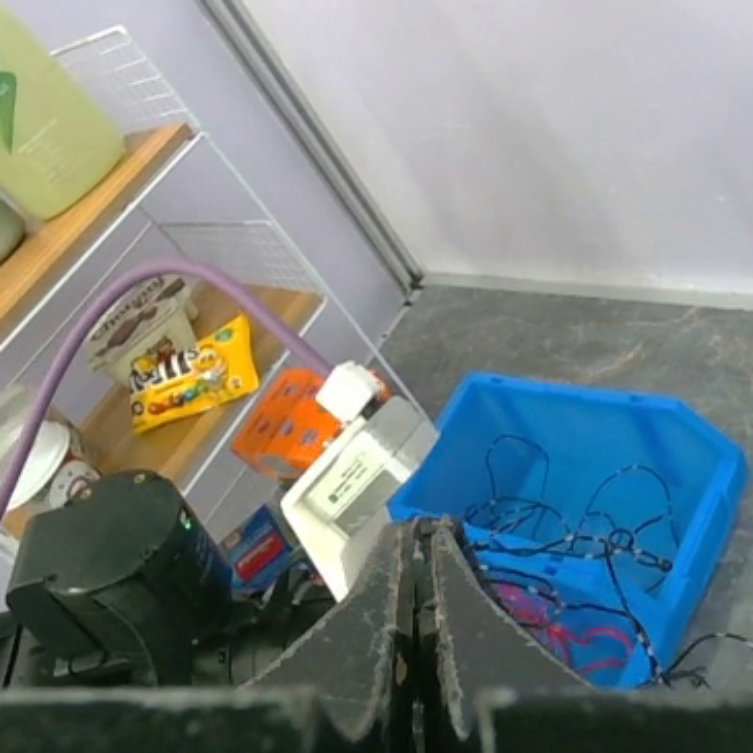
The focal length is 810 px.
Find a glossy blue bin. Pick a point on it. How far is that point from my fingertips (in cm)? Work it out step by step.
Where the fingertips would meet: pixel (415, 545), depth ≈ 14.9 cm
Glossy blue bin: pixel (543, 465), depth ≈ 75.5 cm
Forward = object depth - fingertip depth = 75.5 - 14.9 = 60.6 cm
Right of the fingertips ≈ 11.1 cm
Down from the fingertips ≈ -0.1 cm
Straight-line distance = sqrt(forward^2 + right^2 + down^2) = sqrt(60.6^2 + 11.1^2 + (-0.1)^2) = 61.6 cm
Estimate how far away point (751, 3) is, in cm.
55.3
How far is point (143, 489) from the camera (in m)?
0.300
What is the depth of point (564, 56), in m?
0.678
